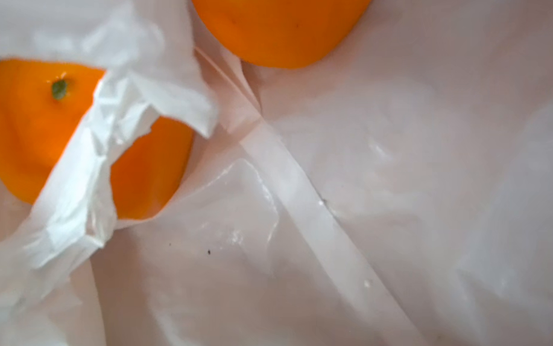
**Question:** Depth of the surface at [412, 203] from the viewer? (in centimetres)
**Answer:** The surface at [412, 203] sits about 14.2 cm away.

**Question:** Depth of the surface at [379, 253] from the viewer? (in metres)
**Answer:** That's 0.140 m.

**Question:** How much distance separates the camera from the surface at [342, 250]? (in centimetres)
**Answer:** 14.0 cm, roughly.

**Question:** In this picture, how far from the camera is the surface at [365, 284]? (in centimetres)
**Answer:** The camera is 13.6 cm from the surface at [365, 284].

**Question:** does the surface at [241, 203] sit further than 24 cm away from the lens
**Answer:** no

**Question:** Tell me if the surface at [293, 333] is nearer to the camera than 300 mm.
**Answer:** yes

